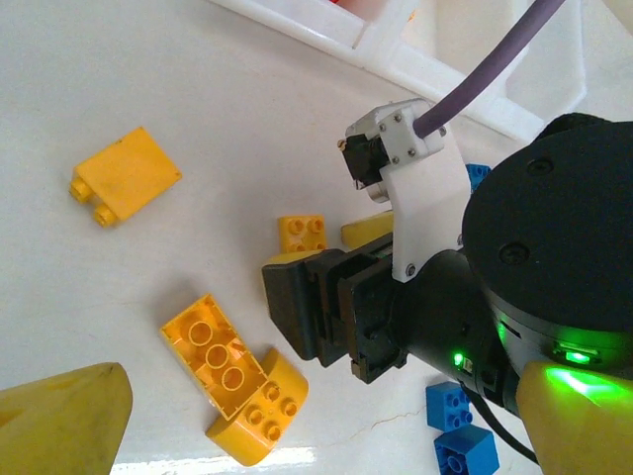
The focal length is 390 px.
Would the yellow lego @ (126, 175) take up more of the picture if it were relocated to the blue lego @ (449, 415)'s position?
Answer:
No
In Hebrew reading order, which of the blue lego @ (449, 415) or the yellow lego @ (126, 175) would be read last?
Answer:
The yellow lego
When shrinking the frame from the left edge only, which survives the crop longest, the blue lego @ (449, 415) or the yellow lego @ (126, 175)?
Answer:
The blue lego
